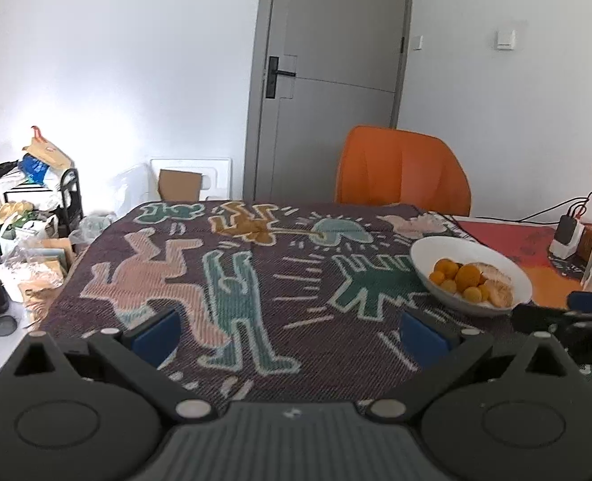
Camera-to-point at (284, 179) range? Give it in mm.
1915 mm.
Distance of the point at (515, 404) from the lens? Give it in mm.
53 mm.
Less than 800 mm between the lens and the point at (267, 287)? True or false?
True.
Is the point at (487, 99) set back farther from the camera than the point at (103, 463)? True or false?
True.
The point at (74, 5) is how far from the camera? Give it in mm.
1178 mm.
Can you tell how far the point at (77, 164) is from the camera? Give it in mm.
1609 mm.
